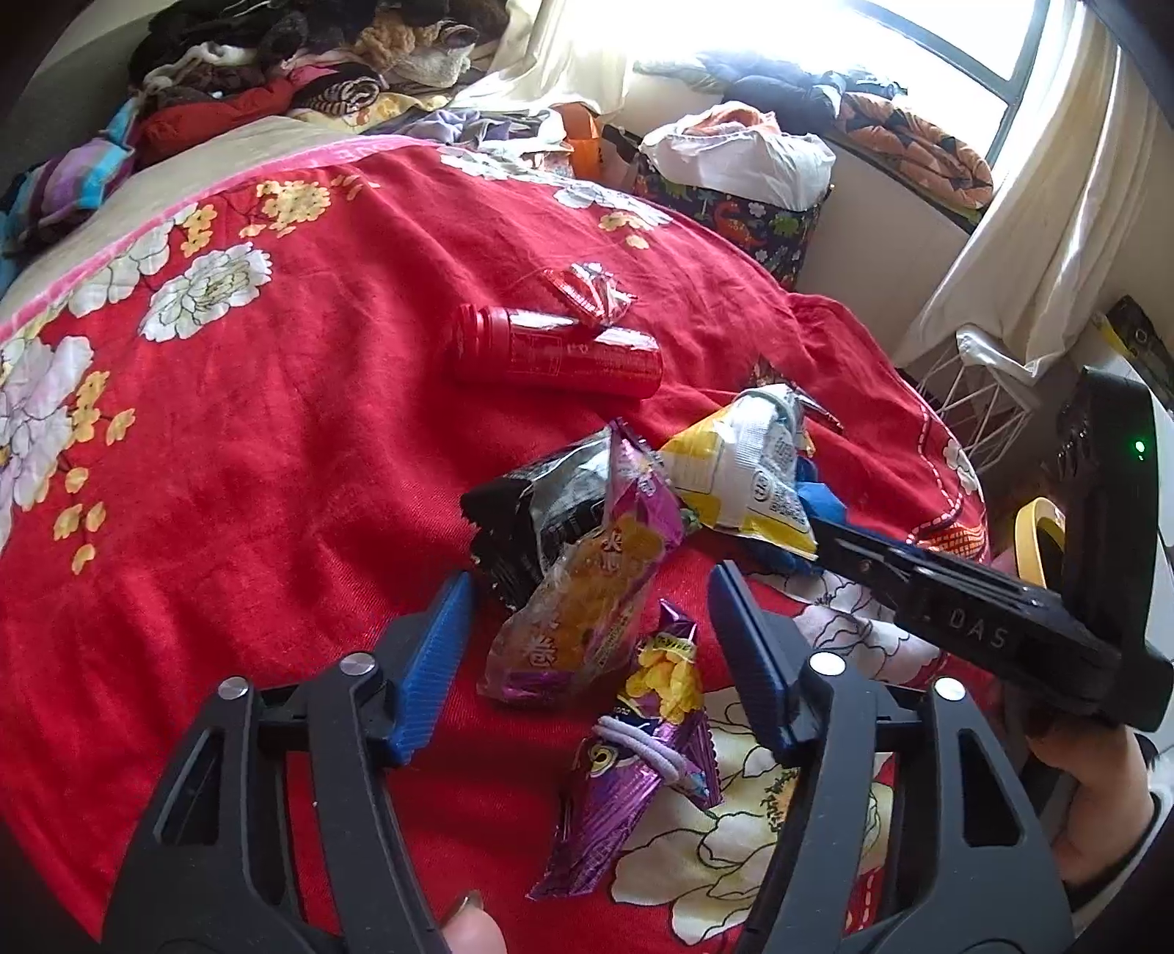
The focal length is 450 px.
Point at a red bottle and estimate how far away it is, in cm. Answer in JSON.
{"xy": [511, 346], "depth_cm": 16.9}
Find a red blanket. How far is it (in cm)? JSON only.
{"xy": [271, 445], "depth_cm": 14.5}
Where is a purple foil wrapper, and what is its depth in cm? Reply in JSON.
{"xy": [609, 789], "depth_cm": 8.2}
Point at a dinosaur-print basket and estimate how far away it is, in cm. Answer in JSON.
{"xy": [776, 236], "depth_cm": 95.0}
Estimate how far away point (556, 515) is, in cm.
12.1
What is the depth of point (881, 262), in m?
1.10
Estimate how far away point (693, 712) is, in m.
0.10
